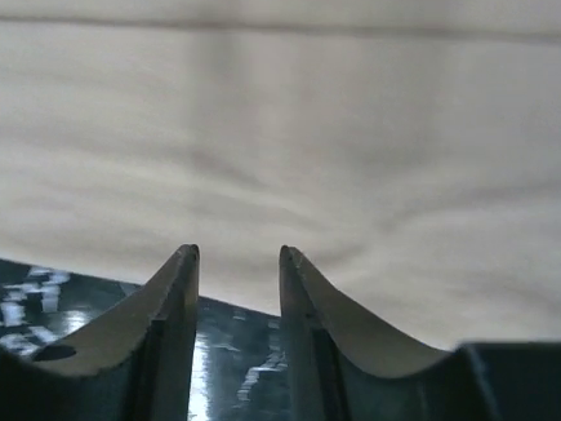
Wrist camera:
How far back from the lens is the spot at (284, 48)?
0.170 m
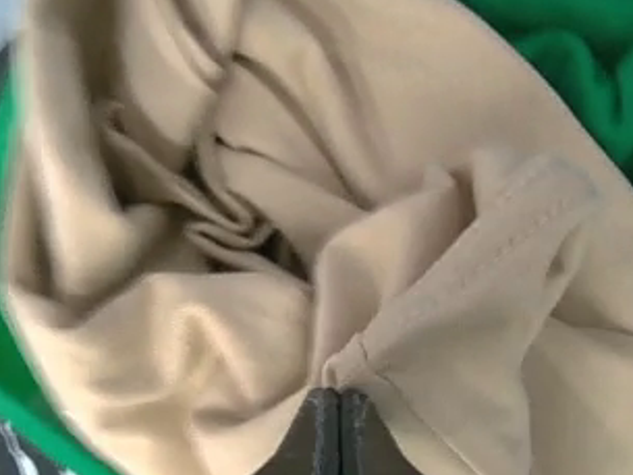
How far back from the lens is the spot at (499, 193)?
0.156 m
